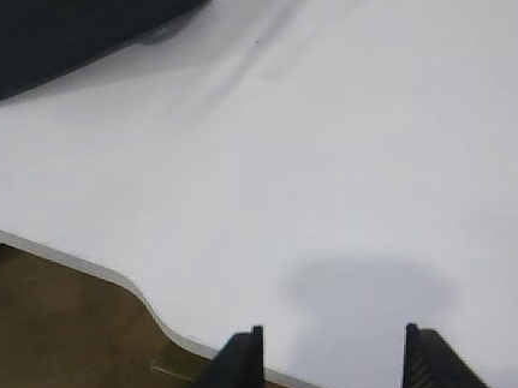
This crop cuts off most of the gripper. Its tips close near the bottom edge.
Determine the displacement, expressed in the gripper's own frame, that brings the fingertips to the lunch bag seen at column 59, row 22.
Left by 19.0 centimeters, up by 4.3 centimeters, forward by 36.4 centimeters.
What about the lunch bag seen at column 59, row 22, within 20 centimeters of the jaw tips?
No.
